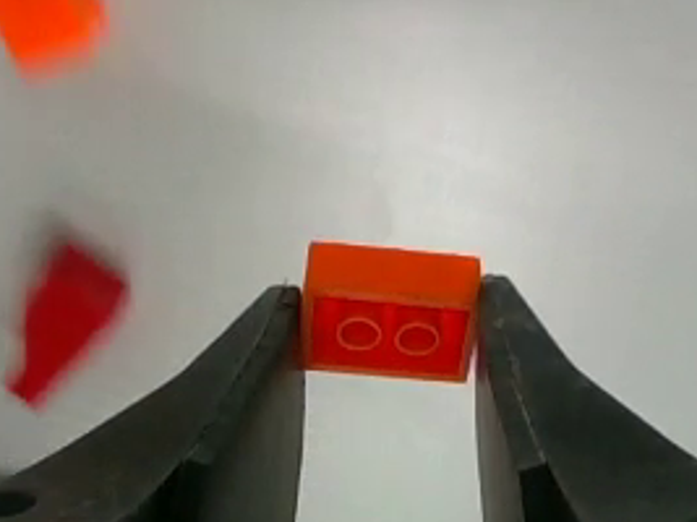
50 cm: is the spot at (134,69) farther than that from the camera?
no
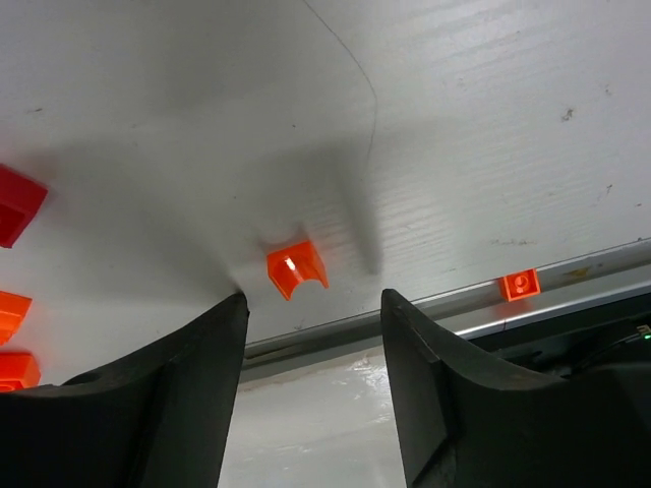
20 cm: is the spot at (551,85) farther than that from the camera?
no
